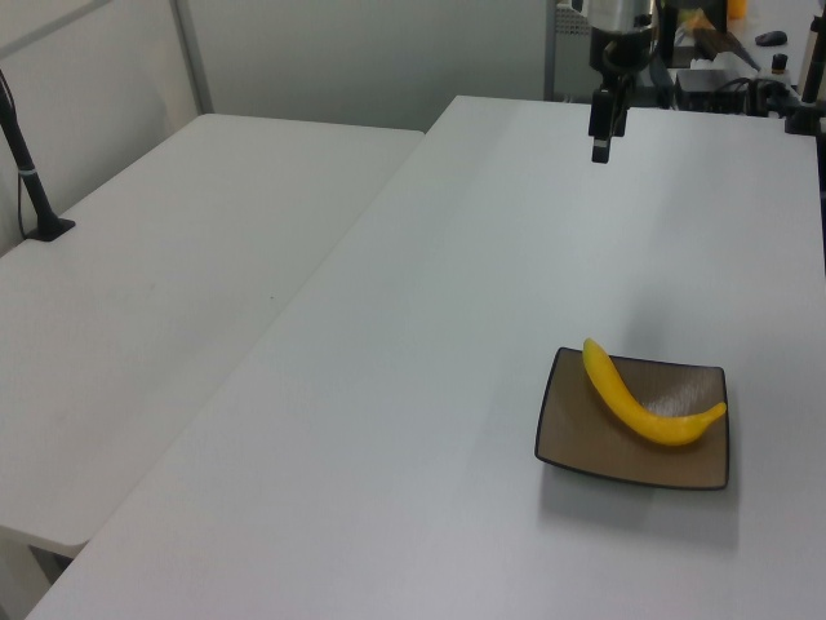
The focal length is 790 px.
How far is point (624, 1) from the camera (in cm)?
94.1
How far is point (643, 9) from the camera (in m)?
0.947
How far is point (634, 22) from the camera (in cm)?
95.4
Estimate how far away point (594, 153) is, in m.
1.049
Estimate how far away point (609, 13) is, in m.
0.955
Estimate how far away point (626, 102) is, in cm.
108.5
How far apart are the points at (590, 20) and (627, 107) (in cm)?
15.8
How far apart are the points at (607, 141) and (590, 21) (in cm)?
15.3
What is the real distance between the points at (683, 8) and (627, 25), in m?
0.103
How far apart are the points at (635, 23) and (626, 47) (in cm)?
3.1
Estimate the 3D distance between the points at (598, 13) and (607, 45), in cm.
4.1
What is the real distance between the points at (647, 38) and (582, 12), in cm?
9.2
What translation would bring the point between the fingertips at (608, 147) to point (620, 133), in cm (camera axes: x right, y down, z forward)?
2.3, -2.6, 2.7
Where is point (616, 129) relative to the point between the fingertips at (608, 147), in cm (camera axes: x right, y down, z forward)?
1.8, -3.1, 2.7
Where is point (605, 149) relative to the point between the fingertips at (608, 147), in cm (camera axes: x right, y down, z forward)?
-1.6, 1.2, -5.0
